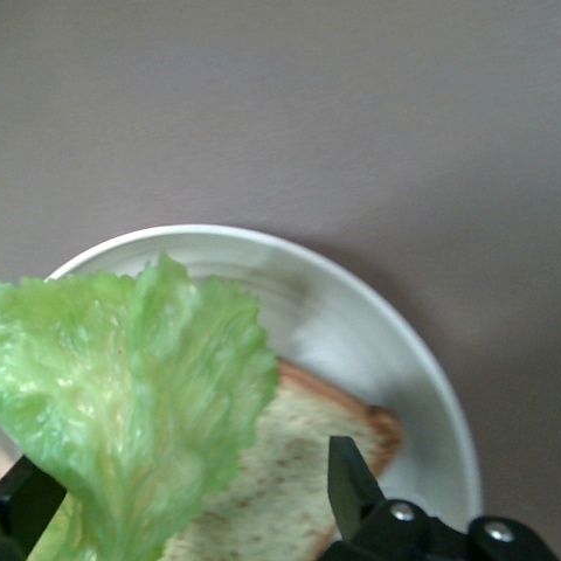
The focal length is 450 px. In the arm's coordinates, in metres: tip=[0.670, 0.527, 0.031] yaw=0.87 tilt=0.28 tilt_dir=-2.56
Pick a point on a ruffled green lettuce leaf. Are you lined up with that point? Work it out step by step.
Ruffled green lettuce leaf: pixel (124, 392)
Where the gripper would land: (202, 447)
Offset right in the image ≈ -0.005 m
Offset up in the image ≈ 0.032 m
Image right, in the arm's axes = (cos(yaw), sin(yaw)) = (cos(0.87), sin(0.87)) = (0.645, 0.764)
Image up, in the arm's axes = (-sin(yaw), cos(yaw)) = (-0.764, 0.645)
Move = offset right × image right + offset up × image up = -0.005 × (0.645, 0.764) + 0.032 × (-0.764, 0.645) = (-0.028, 0.017) m
New position = tip + move = (0.670, 0.527) + (-0.028, 0.017) = (0.642, 0.544) m
Length of the move = √((-0.028)² + 0.017²) = 0.033 m
Lined up (within 0.02 m)? 0.033 ≥ 0.02, so no
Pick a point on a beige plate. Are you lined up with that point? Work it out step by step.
Beige plate: pixel (387, 333)
Where the gripper would land: (202, 447)
Offset right in the image ≈ 0.065 m
Offset up in the image ≈ 0.039 m
Image right, in the arm's axes = (cos(yaw), sin(yaw)) = (cos(0.87), sin(0.87)) = (0.645, 0.764)
Image up, in the arm's axes = (-sin(yaw), cos(yaw)) = (-0.764, 0.645)
Move = offset right × image right + offset up × image up = 0.065 × (0.645, 0.764) + 0.039 × (-0.764, 0.645) = (0.012, 0.075) m
New position = tip + move = (0.670, 0.527) + (0.012, 0.075) = (0.682, 0.602) m
Length of the move = √(0.012² + 0.075²) = 0.076 m
Lined up (within 0.02 m)? 0.076 ≥ 0.02, so no
